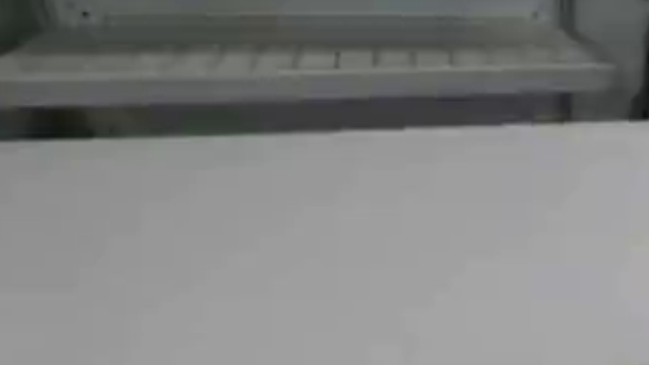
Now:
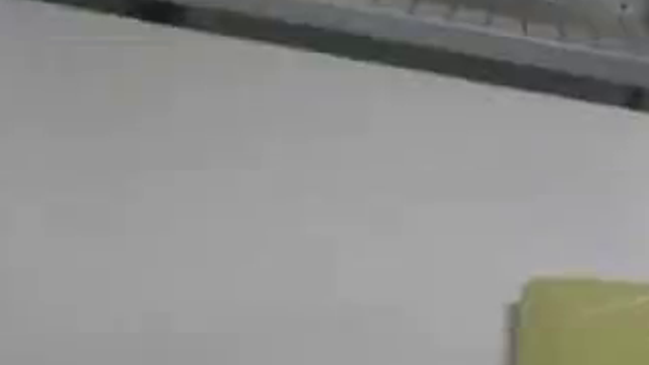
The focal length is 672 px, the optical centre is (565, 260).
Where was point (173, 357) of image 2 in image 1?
out of view
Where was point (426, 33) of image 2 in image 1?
[358, 84]
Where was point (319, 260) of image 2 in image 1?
[409, 338]
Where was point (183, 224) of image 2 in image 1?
[266, 335]
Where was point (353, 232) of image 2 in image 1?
[424, 303]
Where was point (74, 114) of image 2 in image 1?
[98, 251]
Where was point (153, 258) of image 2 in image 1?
out of view
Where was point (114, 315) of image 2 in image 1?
out of view
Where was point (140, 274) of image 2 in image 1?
out of view
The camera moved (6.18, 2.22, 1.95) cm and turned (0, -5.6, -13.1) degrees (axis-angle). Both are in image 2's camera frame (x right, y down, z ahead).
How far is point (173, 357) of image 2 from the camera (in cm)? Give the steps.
Same point in image 1: out of view, so can't triangulate
Depth ~ 23.3 cm
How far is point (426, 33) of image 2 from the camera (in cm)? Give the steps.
Same point in image 1: (358, 84)
Lens distortion: small
Without the rotation = (358, 84) rotated by (0, 5.6, 13.1) degrees = (471, 54)
Shift in x = 471 - 426 = 45 px
Pixels from centre = 471 - 565 = -94 px
Depth = (focal length * move right - pixels from centre * move ahead) / shift = (672 * 6.18 - (-94) * 1.95) / 45 = (4152.96 - (-183.3)) / 45 = 4336.26 / 45 = 96.4 cm
